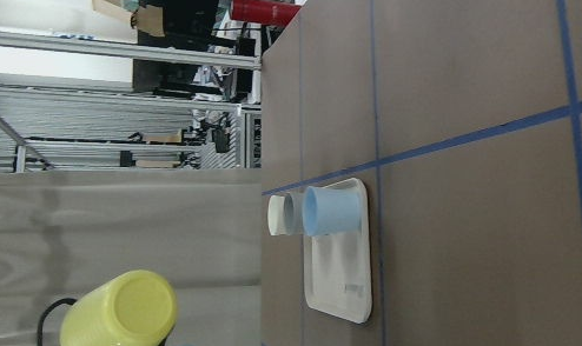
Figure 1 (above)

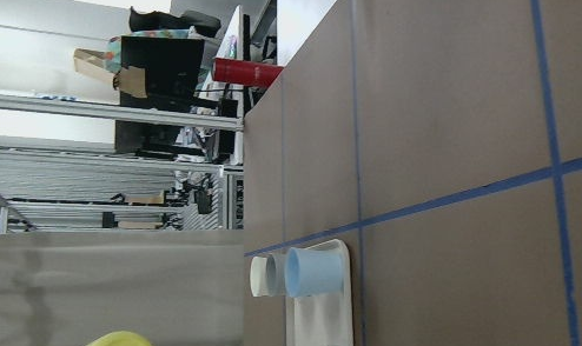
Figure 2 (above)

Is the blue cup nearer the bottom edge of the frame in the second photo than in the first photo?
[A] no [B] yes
[B]
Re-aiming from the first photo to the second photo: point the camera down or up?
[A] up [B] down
[A]
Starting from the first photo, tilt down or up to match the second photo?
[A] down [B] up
[B]
